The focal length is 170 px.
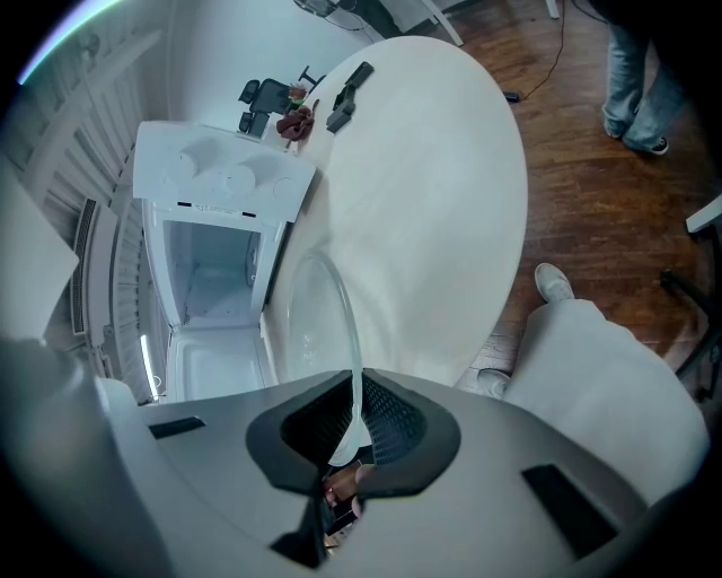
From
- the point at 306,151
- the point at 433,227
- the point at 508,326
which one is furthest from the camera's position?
the point at 508,326

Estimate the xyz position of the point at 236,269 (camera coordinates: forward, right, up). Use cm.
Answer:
(52.2, -42.9, 6.4)

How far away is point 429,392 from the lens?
73 millimetres

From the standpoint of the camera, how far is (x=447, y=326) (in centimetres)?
10.1

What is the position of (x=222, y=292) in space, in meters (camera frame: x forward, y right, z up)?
(0.448, -0.421, -0.017)

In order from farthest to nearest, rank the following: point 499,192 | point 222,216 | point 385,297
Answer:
point 222,216 > point 385,297 > point 499,192

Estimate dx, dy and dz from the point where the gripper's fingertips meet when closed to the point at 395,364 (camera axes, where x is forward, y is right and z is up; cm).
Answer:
(2.3, 3.7, -0.9)

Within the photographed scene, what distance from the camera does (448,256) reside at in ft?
0.336

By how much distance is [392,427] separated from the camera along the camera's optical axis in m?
0.072

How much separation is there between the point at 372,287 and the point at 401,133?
0.496 feet

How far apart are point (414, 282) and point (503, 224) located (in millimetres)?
69

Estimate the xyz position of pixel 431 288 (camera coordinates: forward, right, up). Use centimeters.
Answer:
(11.1, 5.0, -0.1)

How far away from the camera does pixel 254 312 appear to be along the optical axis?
0.401 metres

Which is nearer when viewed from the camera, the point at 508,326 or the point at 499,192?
the point at 499,192

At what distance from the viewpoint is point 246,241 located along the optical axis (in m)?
0.497

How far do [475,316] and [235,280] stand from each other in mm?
641

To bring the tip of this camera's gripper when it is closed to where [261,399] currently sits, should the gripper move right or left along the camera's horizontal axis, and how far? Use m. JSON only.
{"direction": "left", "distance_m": 0.038}

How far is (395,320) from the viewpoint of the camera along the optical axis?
0.132 metres

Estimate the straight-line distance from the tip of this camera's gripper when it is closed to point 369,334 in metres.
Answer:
0.049

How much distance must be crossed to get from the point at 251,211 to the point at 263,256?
0.365 feet

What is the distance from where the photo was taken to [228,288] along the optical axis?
0.472 metres

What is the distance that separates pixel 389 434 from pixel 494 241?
121 mm

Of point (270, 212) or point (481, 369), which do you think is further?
point (481, 369)

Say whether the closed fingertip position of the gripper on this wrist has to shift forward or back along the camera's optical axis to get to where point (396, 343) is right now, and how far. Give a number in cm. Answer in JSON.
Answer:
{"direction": "forward", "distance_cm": 2.4}

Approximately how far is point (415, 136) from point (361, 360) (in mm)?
212

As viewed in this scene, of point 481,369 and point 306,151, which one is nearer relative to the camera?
point 306,151

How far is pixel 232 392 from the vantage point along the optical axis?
0.290 metres
